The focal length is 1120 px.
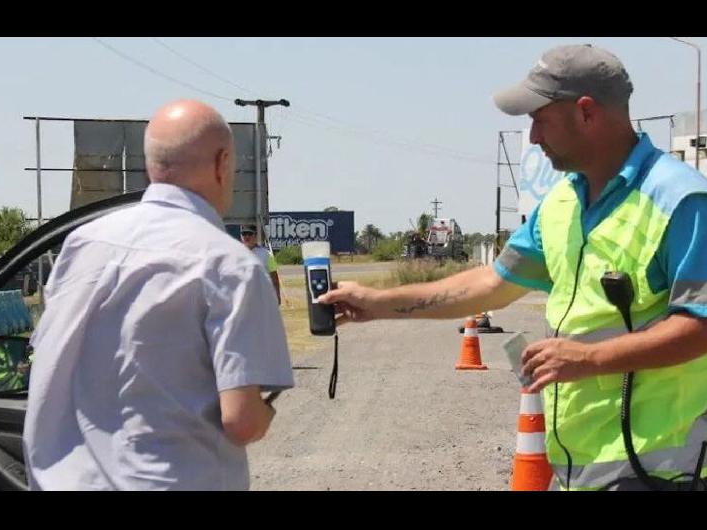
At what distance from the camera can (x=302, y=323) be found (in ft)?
79.1

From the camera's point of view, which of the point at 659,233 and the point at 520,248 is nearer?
the point at 659,233

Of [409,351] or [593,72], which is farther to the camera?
[409,351]

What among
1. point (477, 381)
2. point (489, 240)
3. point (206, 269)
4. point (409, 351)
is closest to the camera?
point (206, 269)

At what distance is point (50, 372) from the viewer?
2822 mm

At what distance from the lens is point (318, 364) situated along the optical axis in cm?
1513

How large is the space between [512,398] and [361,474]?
4.19 metres

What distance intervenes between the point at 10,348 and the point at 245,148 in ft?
57.8

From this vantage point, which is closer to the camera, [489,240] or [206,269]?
[206,269]

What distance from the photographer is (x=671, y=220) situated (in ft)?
9.56

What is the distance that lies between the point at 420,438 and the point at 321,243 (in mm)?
5555

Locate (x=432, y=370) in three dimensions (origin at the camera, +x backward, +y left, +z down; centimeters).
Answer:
(-1427, -101, 134)

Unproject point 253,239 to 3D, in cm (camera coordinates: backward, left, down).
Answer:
(-1492, 133, -34)

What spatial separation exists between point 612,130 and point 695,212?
1.24 feet

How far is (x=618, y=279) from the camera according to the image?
115 inches

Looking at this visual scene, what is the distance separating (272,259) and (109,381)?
1263cm

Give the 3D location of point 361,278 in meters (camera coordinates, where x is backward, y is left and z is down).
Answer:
(-47.22, -0.34, 0.57)

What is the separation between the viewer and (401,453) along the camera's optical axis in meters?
8.42

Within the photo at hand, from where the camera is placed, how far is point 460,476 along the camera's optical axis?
301 inches

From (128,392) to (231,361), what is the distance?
10.8 inches

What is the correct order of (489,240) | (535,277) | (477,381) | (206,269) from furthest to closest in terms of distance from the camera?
1. (489,240)
2. (477,381)
3. (535,277)
4. (206,269)

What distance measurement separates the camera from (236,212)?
22896 mm

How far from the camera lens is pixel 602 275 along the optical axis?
3006 mm
